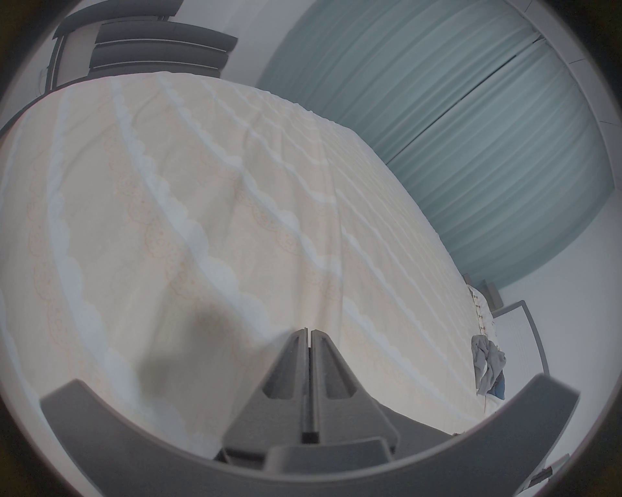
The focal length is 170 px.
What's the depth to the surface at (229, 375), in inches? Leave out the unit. 2.7
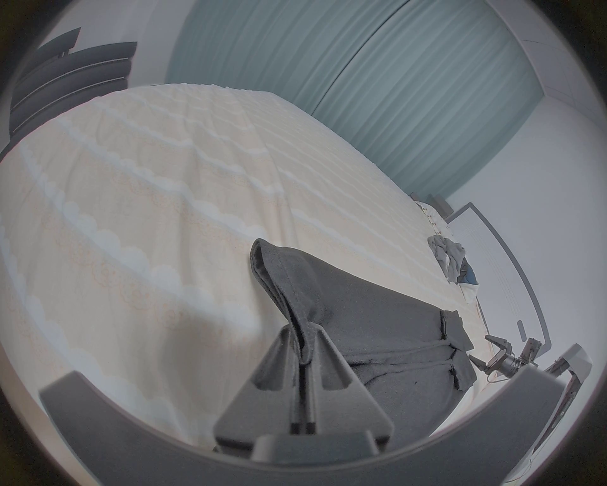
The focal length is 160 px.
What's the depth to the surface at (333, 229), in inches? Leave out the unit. 9.4
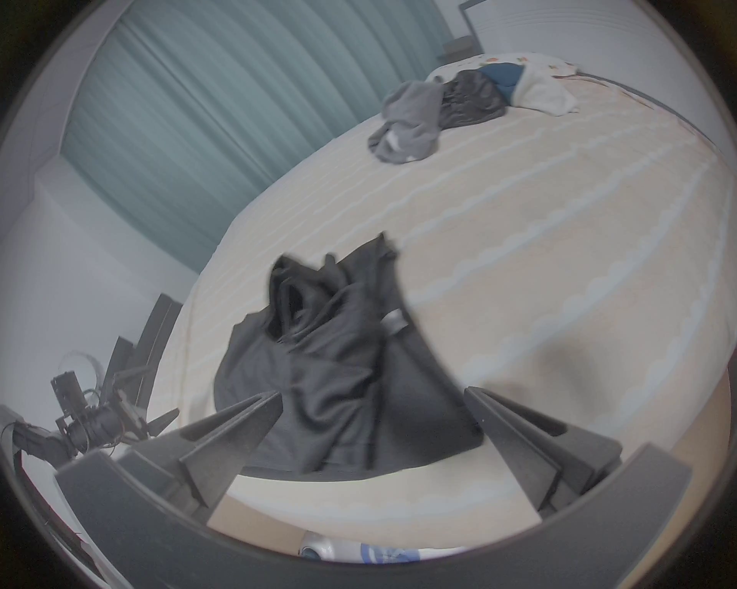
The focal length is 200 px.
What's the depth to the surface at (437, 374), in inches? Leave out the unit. 4.9
